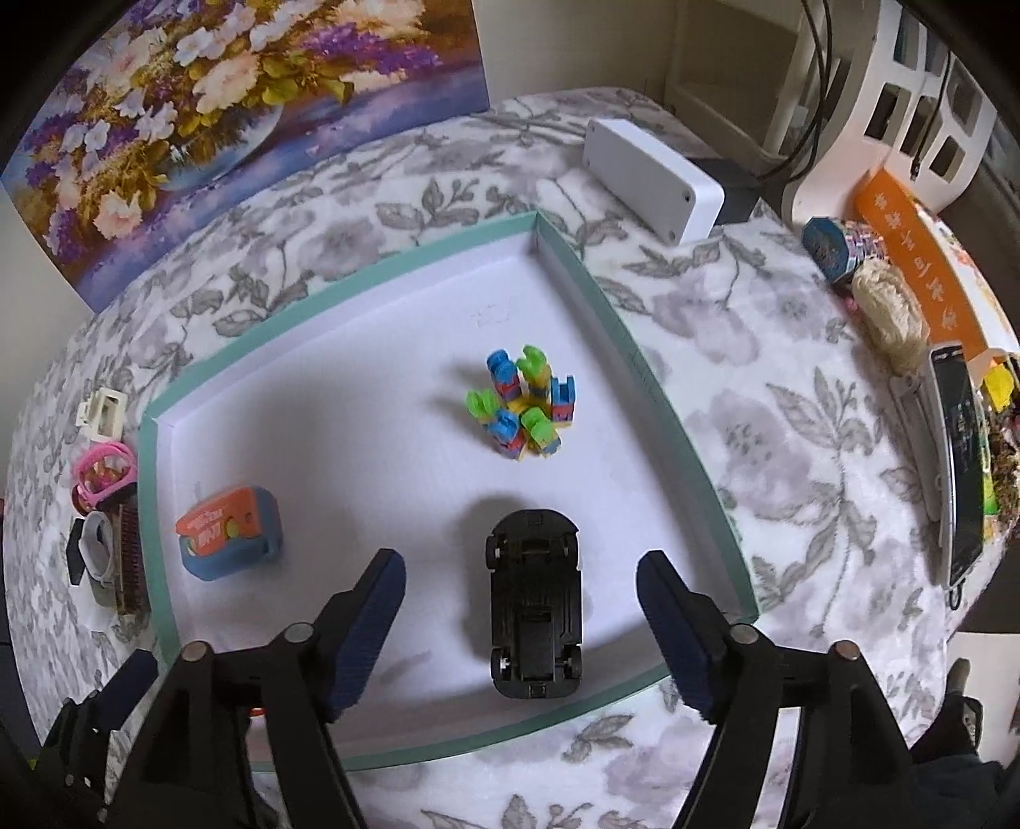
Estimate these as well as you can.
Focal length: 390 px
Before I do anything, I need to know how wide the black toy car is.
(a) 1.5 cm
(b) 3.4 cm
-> (b) 3.4 cm
